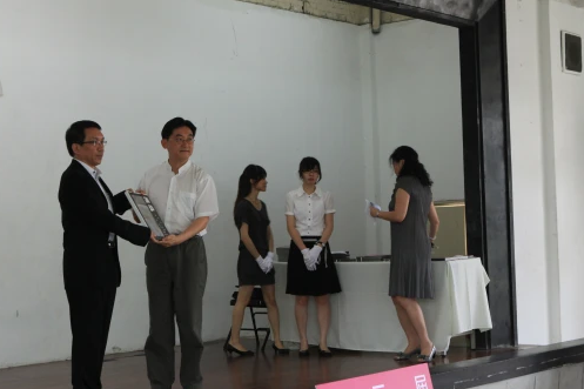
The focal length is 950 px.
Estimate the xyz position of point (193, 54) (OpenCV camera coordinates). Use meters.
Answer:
(-0.91, -1.29, 8.73)

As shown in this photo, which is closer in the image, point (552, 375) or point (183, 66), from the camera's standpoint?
point (552, 375)

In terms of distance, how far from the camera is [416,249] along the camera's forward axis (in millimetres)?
6692

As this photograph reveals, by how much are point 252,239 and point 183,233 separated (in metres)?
2.57

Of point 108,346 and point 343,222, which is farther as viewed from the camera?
point 343,222

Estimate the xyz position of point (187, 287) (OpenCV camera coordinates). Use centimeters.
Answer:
(-53, 47, 483)

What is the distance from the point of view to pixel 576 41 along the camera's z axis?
855cm

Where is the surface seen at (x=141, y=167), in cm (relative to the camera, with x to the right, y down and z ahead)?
(-131, -24, 823)

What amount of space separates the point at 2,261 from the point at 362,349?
2.86m

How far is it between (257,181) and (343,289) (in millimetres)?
1088

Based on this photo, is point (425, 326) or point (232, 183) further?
point (232, 183)

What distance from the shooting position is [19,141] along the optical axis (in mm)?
7310

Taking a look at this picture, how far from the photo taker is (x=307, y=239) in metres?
7.44

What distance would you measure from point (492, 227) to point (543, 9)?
2.20 metres

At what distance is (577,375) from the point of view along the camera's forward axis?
22.4ft

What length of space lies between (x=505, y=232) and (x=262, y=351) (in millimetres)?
2122

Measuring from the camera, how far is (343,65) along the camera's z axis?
10.3 meters

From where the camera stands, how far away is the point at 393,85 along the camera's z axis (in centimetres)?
1040

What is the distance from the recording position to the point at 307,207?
7.44 metres

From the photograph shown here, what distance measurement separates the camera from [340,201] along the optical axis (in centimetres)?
1017

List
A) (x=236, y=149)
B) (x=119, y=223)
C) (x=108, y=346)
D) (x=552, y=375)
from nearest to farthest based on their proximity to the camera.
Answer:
(x=119, y=223)
(x=552, y=375)
(x=108, y=346)
(x=236, y=149)

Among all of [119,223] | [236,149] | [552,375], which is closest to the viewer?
[119,223]

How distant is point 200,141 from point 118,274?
4.36m
